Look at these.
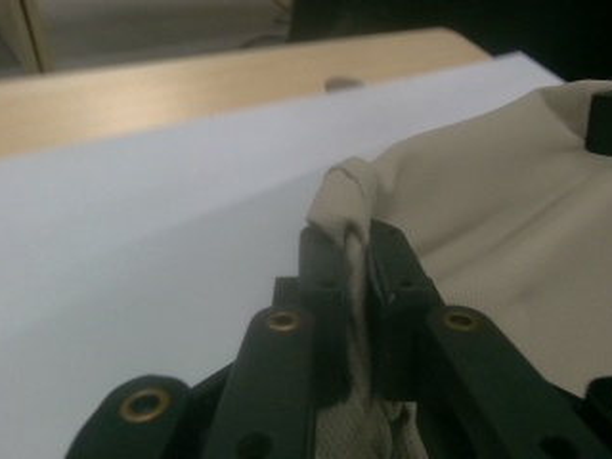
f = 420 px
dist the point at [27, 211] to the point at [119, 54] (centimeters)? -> 149.6 cm.
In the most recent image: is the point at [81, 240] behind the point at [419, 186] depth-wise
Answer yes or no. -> Yes.
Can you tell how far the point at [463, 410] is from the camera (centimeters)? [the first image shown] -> 5.6 cm.
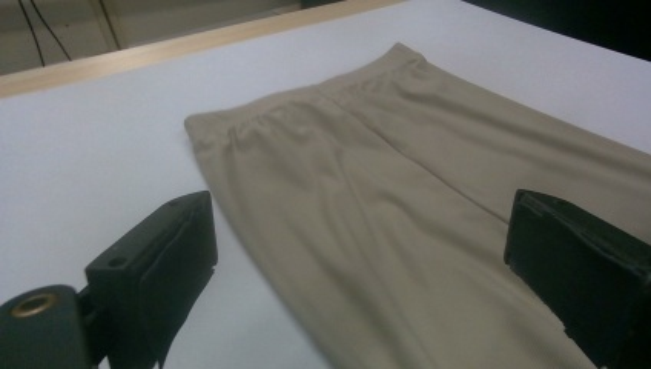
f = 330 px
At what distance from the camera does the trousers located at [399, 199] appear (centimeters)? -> 23.1 cm.
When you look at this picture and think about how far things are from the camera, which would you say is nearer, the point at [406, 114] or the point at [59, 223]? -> The point at [59, 223].
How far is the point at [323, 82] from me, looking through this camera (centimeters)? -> 34.1 cm.
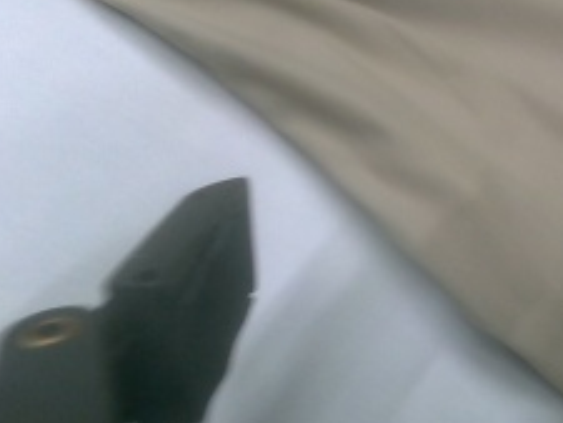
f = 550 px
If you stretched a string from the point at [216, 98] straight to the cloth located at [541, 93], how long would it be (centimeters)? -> 10.1 cm.
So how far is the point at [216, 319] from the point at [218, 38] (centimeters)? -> 10.6 cm.
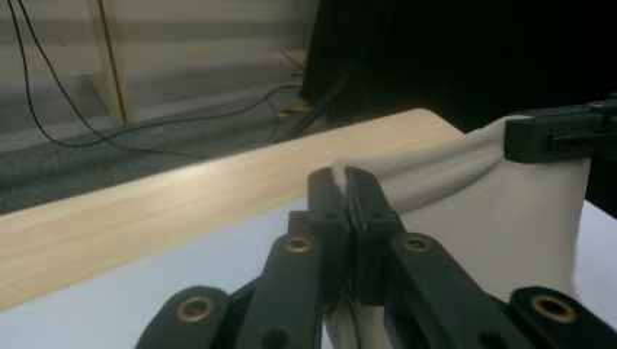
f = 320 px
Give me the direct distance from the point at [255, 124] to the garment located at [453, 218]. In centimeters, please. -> 145.1 cm.
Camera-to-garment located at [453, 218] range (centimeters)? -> 18.6 cm.
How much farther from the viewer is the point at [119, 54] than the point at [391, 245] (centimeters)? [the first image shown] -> 136.6 cm.
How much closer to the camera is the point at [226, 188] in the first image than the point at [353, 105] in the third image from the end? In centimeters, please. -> 7.0 cm.
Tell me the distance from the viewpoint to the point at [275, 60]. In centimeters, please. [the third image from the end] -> 37.2 cm.
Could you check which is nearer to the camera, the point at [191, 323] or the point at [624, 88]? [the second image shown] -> The point at [191, 323].
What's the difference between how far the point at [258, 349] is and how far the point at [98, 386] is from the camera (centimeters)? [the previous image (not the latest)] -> 6.1 cm.
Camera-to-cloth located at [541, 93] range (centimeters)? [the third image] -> 16.2 cm.
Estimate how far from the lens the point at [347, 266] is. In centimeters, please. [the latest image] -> 8.5 cm.
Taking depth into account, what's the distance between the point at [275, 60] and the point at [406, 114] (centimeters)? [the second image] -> 16.4 cm.
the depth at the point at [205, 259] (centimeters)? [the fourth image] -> 24.5 cm.
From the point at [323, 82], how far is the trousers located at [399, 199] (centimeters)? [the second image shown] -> 16.8 cm.
